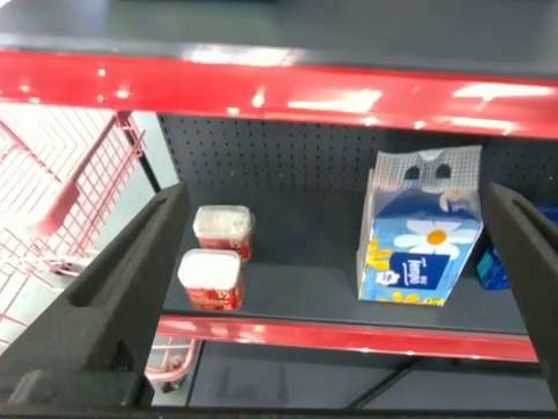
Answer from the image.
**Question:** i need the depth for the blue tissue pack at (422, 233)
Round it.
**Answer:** 0.47m

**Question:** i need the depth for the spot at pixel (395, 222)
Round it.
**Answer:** 0.46m

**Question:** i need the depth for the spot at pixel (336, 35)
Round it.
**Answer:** 0.30m

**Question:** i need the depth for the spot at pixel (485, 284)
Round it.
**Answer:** 0.60m

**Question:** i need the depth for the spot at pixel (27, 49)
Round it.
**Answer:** 0.30m

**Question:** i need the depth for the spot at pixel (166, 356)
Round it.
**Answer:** 0.99m

